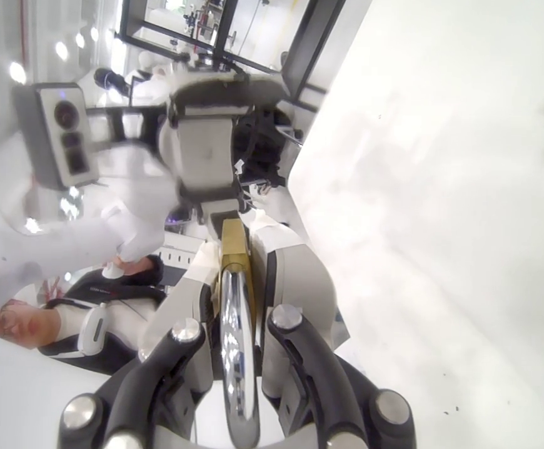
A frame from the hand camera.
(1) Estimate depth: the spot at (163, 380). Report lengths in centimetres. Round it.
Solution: Around 7 centimetres.
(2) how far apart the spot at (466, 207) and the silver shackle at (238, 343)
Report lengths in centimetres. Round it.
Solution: Around 23 centimetres.
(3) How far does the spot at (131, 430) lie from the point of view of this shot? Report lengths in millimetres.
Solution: Around 53 millimetres.
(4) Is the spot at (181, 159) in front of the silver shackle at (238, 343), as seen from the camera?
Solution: Nope.
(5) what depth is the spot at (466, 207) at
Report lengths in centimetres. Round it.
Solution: Around 24 centimetres.
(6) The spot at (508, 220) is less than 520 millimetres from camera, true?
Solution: Yep.
